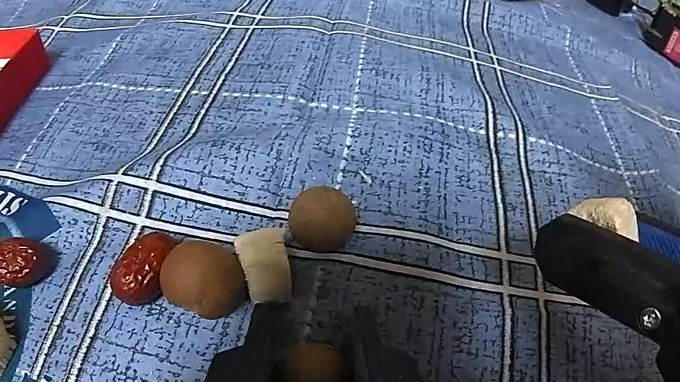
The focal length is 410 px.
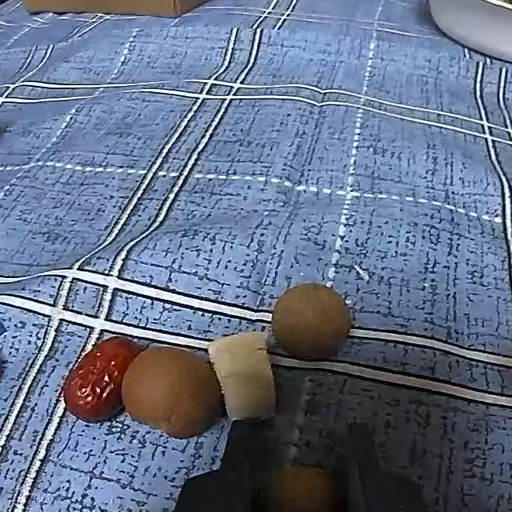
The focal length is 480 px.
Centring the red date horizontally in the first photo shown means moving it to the right.
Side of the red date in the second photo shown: left.
